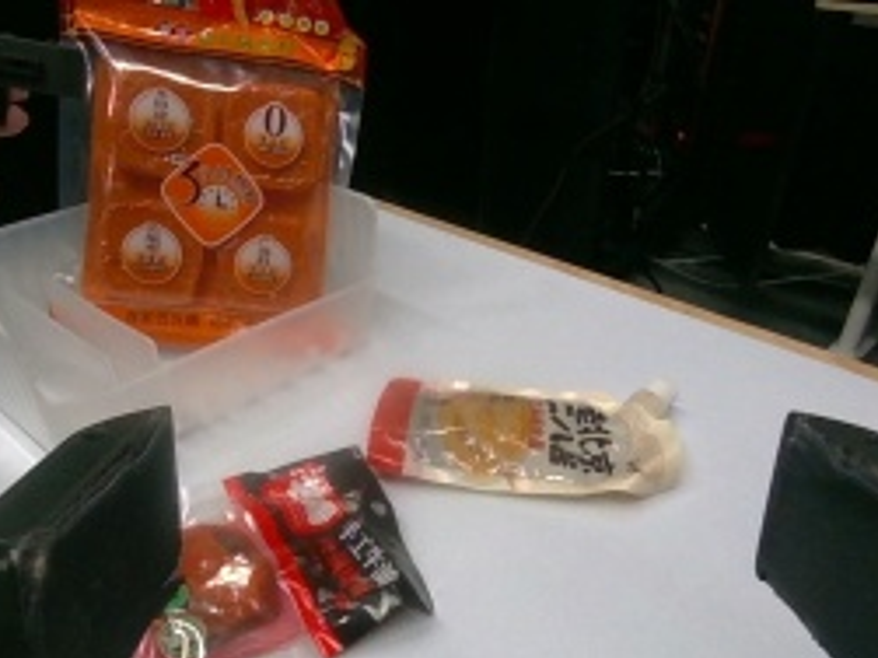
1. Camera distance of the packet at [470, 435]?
39.8 cm
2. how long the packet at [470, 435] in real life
16.3 cm
